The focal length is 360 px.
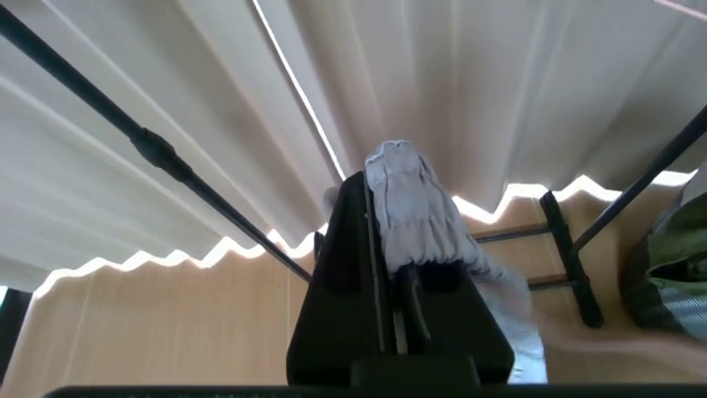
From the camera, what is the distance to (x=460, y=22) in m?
0.56

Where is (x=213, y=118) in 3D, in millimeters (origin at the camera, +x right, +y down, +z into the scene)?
(-261, -147, 691)

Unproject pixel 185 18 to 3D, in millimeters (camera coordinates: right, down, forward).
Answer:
(-248, -267, 542)

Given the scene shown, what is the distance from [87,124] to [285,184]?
1.430ft

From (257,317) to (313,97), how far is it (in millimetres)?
832

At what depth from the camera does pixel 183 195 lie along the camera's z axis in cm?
91.9

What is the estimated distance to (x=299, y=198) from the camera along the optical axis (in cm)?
102.8

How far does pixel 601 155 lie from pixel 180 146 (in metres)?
1.00

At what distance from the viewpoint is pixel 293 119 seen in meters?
0.69

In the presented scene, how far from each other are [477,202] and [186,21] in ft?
2.85

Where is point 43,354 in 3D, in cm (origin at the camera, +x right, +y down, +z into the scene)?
(-111.7, 58.3, 130.6)

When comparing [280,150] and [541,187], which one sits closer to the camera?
[280,150]

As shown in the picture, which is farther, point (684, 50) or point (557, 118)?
point (557, 118)

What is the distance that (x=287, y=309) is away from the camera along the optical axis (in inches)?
45.71

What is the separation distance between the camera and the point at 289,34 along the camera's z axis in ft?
1.61

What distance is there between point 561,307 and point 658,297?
0.731 feet

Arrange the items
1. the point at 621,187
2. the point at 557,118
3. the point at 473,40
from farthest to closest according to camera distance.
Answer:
1. the point at 621,187
2. the point at 557,118
3. the point at 473,40

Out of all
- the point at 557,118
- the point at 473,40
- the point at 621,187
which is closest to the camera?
the point at 473,40

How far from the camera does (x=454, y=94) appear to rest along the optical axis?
0.69 metres

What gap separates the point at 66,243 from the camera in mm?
1178

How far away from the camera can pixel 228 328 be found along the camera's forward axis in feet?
3.88

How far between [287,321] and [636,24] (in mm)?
1104

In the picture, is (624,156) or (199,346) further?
(199,346)
